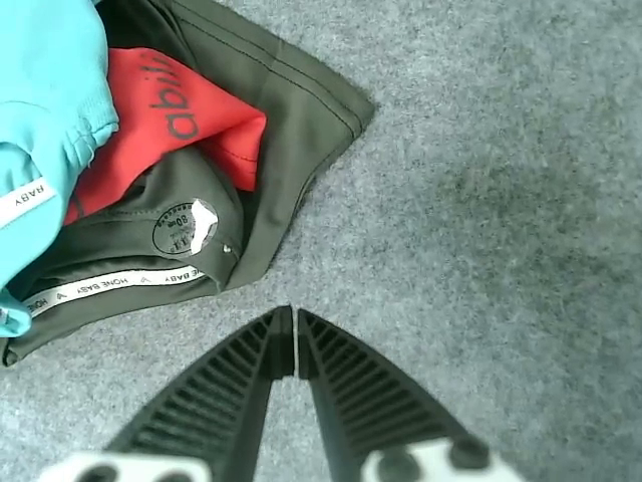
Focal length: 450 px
pixel (x=447, y=259) depth (from camera): 233 mm.
far object the dark shirt at (x=292, y=132) vs pixel (x=122, y=191): The dark shirt at (x=292, y=132).
real distance pixel (x=96, y=105) to the dark shirt at (x=292, y=132): 92 mm.
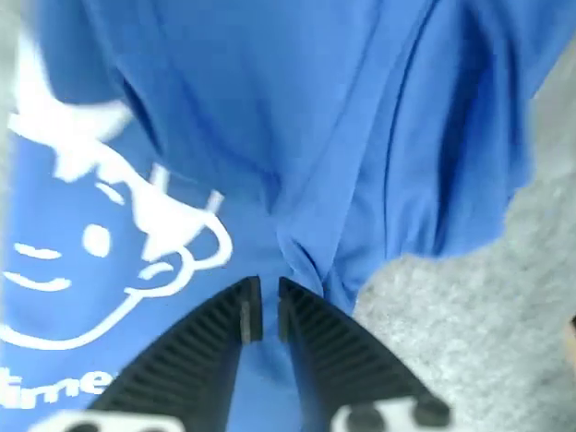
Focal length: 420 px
the blue shirt at (x=360, y=106) depth (from camera): 139 mm.
far object pixel (x=176, y=373) vs pixel (x=500, y=144): Pixel (x=500, y=144).
real distance pixel (x=343, y=347) to the blue shirt at (x=360, y=106): 80 mm.
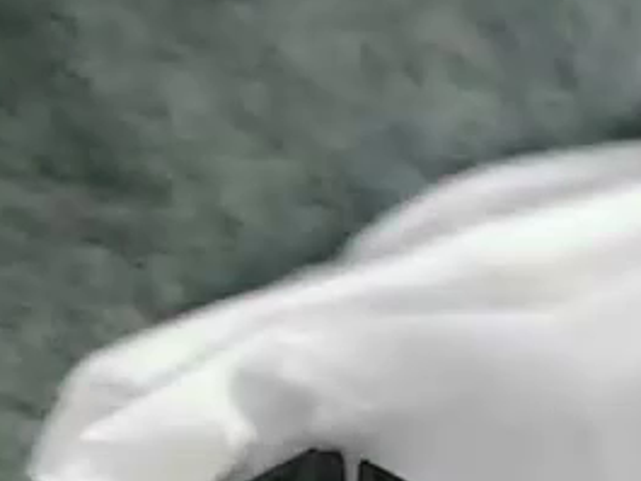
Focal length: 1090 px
pixel (x=247, y=315) depth (from camera): 134 mm.
far object pixel (x=489, y=78) vs pixel (x=107, y=385): Pixel (x=107, y=385).
real distance pixel (x=322, y=445) to pixel (x=540, y=276): 36 mm.
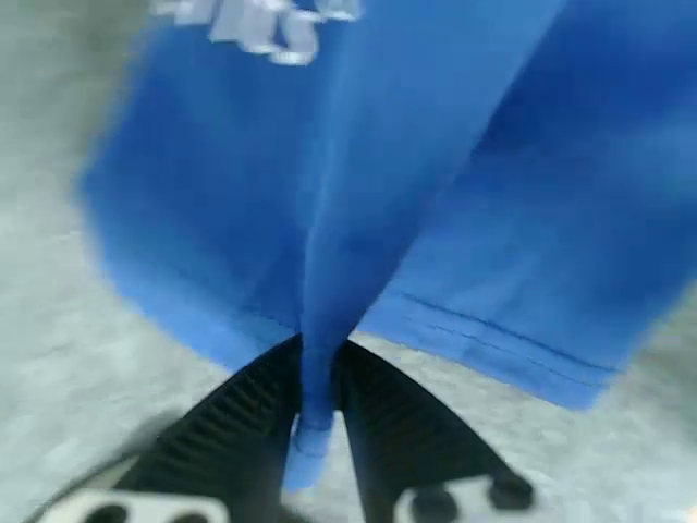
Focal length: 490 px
pixel (x=151, y=257) depth (from camera): 156 mm.
far object pixel (x=655, y=466) vs pixel (x=38, y=203): Pixel (x=655, y=466).
real distance pixel (x=294, y=26) to pixel (x=655, y=466): 229 mm.
